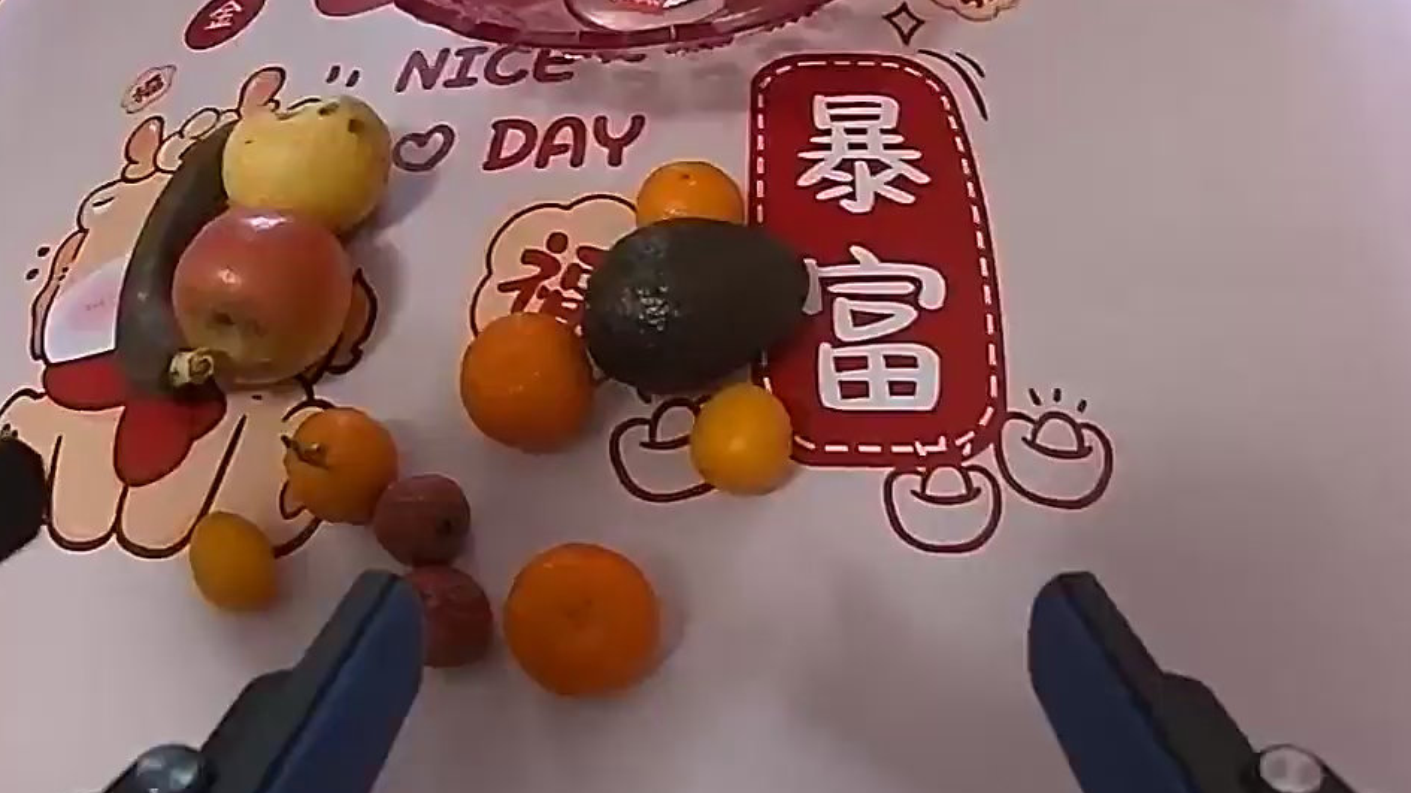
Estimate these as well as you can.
[request] which is narrower irl: the bright orange located at column 577, row 624 or the red apple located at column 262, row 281?
[reply] bright orange
[request] With the dark avocado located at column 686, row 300 as the goal, is the required motion of the yellow pear to the left or to the right in the image?
[reply] right
[request] Toward which side of the frame must the bright orange located at column 577, row 624 be moved to get to the red apple? Say left or right.
[reply] left
